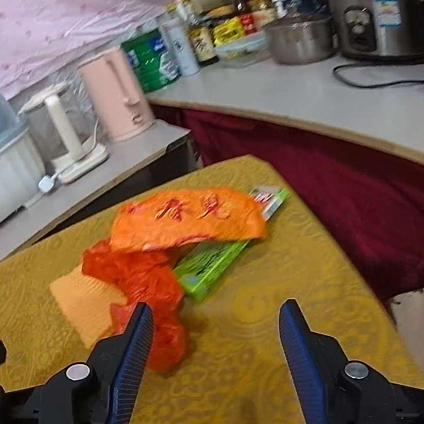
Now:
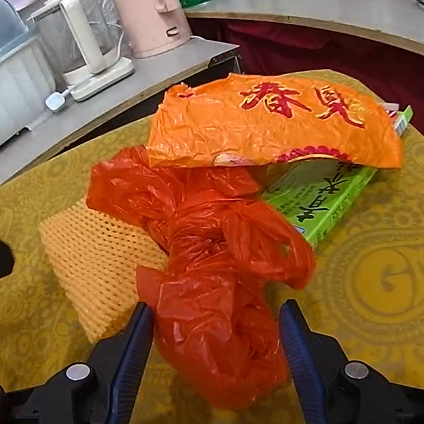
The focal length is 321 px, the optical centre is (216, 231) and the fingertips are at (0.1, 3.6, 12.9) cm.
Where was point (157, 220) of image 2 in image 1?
[121, 279]
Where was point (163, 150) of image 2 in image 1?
[118, 243]
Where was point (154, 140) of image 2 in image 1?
[114, 238]
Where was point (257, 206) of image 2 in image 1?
[163, 270]
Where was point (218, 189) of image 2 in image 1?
[147, 261]
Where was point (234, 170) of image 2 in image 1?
[153, 251]
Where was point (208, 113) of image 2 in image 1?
[139, 223]
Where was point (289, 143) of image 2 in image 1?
[179, 235]
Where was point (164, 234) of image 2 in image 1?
[125, 287]
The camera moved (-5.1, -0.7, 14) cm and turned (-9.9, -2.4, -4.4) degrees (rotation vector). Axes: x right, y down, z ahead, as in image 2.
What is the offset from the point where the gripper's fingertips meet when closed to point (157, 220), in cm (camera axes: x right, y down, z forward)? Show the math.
Same point in image 1: (121, 279)
Lens distortion: too large to triangulate
Depth ≈ 17.3 cm
Right of the camera = (x - centre x) · depth / focal length = (157 - 216) · 17.3 / 321 = -3.2 cm
Down from the camera = (y - centre y) · depth / focal length = (220 - 231) · 17.3 / 321 = -0.6 cm
From the fingertips = (right, down, depth) - fingertips = (-3.2, -0.6, 17.3) - (0.1, 3.6, 12.9) = (-3.3, -4.2, 4.4) cm
Between the fingers? no
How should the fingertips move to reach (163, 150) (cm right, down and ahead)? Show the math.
Same point in image 1: (118, 243)
Lens distortion: too large to triangulate
Depth ≈ 13.6 cm
Right of the camera = (x - centre x) · depth / focal length = (163 - 216) · 13.6 / 321 = -2.2 cm
Down from the camera = (y - centre y) · depth / focal length = (150 - 231) · 13.6 / 321 = -3.4 cm
From the fingertips = (right, down, depth) - fingertips = (-2.2, -3.4, 13.6) - (0.1, 3.6, 12.9) = (-2.3, -7.0, 0.7) cm
Between the fingers? no
